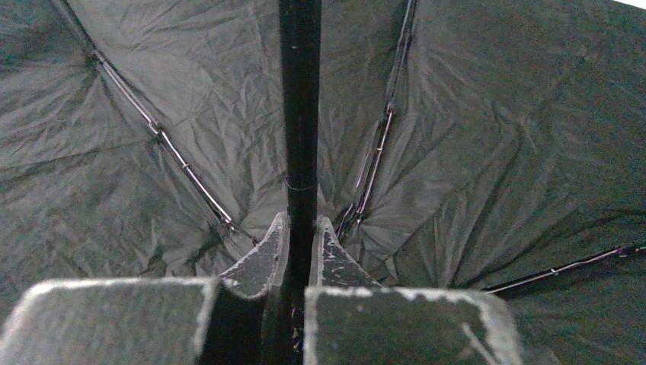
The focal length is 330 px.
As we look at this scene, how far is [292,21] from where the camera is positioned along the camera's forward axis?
0.229 ft

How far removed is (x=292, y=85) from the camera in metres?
0.080

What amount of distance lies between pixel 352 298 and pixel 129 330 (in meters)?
0.022

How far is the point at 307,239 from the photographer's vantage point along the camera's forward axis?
0.373 feet

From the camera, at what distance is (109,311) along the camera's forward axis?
0.032m

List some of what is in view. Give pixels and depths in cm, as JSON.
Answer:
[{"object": "shaft", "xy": [301, 114], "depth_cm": 8.5}]

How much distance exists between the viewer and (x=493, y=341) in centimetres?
3.0

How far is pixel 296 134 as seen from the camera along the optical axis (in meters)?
0.089

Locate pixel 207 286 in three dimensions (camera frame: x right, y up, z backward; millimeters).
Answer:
(-12, -11, -34)

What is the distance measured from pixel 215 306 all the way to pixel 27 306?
0.019m

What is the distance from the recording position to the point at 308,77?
0.079m

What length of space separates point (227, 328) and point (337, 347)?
0.051ft

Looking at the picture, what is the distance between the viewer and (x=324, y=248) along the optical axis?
10.1 centimetres

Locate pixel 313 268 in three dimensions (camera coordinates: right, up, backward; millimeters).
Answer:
(-2, -23, -89)
